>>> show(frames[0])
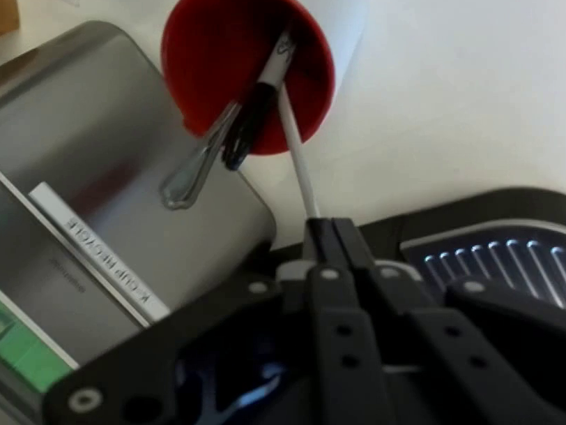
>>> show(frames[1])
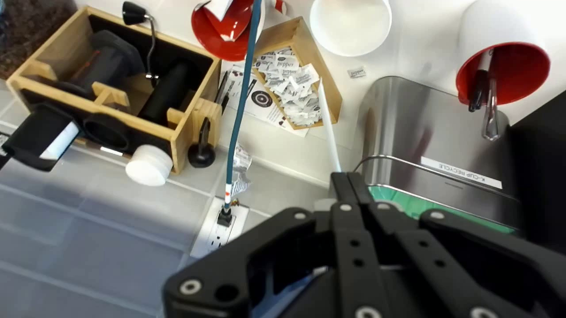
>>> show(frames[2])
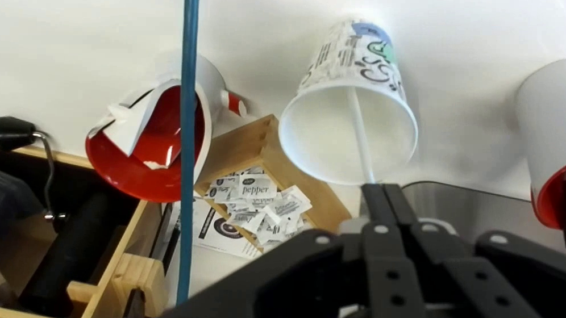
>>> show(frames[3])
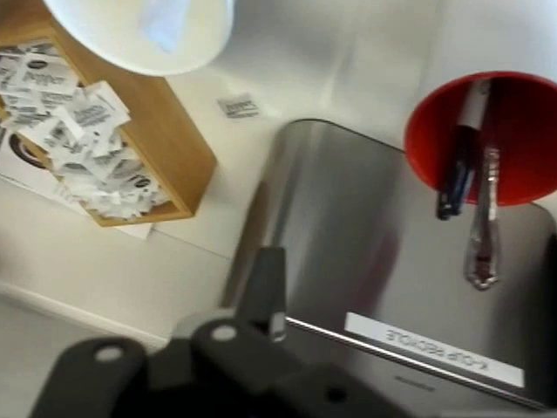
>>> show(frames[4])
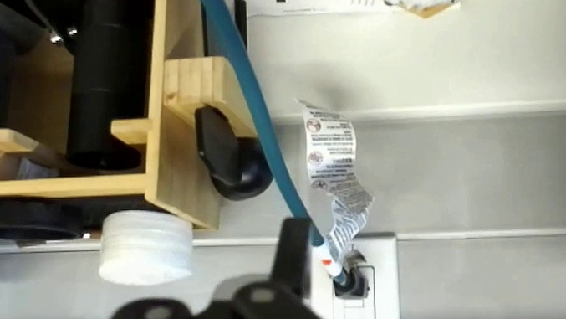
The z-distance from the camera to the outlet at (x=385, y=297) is 467 mm.
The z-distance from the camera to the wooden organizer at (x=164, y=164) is 398 mm.
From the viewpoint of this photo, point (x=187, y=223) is 453 mm away.
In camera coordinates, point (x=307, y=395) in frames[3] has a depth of 91 mm.
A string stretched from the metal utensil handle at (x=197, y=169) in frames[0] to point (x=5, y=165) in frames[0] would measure 111 mm.
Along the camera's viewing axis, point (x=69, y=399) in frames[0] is 83 mm out.
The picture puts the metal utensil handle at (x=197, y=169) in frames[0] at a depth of 257 mm.
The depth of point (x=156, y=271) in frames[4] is 441 mm.
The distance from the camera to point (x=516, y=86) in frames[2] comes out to 345 mm.
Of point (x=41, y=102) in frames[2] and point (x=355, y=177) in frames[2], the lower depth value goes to point (x=355, y=177) in frames[2].
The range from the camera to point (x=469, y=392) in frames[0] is 84 mm.
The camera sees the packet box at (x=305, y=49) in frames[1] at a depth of 487 mm.
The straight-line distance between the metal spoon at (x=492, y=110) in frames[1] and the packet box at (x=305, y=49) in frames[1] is 262 mm.
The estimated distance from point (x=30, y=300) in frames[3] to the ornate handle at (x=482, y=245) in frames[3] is 401 mm.
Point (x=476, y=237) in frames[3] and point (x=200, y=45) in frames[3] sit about 168 mm from each other.
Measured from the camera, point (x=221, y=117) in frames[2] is 415 mm away.
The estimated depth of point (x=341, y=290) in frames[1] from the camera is 76 mm.
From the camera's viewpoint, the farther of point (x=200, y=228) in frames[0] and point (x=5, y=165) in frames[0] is point (x=200, y=228) in frames[0].
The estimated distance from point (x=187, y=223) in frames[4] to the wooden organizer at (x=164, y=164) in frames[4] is 70 mm.
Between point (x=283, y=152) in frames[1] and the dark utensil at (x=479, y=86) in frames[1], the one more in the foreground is the dark utensil at (x=479, y=86) in frames[1].
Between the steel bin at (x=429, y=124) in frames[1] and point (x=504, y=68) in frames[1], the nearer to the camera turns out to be point (x=504, y=68) in frames[1].
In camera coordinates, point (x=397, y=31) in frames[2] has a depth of 328 mm.
